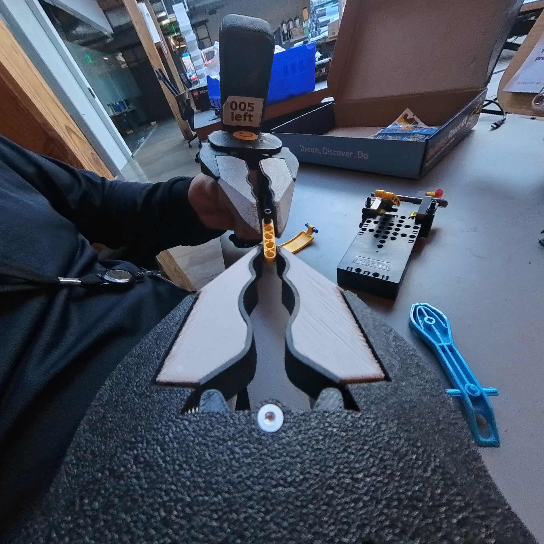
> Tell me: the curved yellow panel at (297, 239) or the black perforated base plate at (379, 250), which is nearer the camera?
black perforated base plate
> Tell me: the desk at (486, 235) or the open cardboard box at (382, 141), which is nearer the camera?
desk
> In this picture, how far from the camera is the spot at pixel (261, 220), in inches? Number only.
6.3
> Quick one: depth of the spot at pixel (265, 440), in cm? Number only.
4.9
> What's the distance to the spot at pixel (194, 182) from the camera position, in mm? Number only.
287
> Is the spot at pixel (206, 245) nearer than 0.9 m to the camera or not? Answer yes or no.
no
